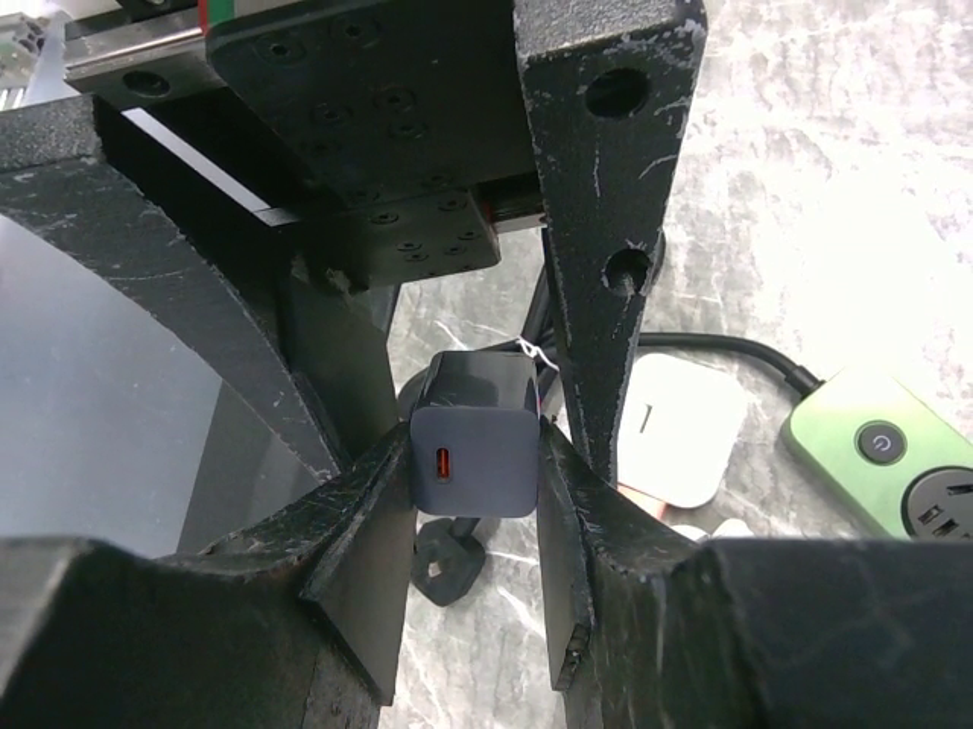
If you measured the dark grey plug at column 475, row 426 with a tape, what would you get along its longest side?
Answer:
Roughly 4.1 cm at its longest.
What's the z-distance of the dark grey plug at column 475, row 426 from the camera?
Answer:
Depth: 12.7 cm.
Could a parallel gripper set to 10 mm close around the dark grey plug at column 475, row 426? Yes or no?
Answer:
No
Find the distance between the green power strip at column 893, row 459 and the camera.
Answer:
22.9 cm, roughly.
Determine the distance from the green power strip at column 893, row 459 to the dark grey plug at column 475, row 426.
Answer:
Estimated: 18.9 cm.
